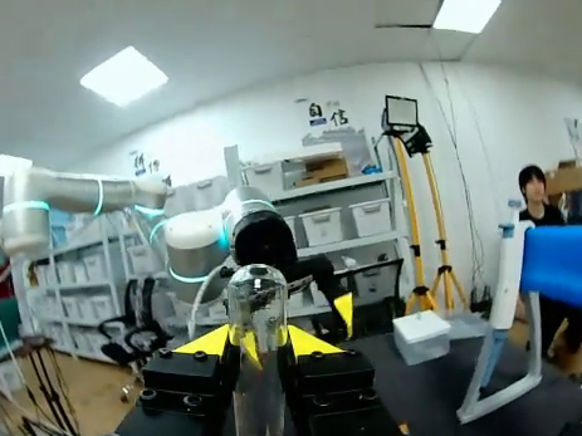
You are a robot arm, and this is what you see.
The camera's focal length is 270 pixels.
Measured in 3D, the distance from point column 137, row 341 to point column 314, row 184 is 5.6 ft.
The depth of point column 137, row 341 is 4.9 ft.
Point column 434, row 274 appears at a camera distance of 6.9 ft.
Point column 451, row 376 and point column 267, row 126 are 8.0 ft apart.
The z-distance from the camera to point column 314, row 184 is 6.1 ft.
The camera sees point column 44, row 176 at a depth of 1.3 ft.
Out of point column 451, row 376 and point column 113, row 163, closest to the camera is point column 451, row 376.
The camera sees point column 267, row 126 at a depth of 8.0 ft.
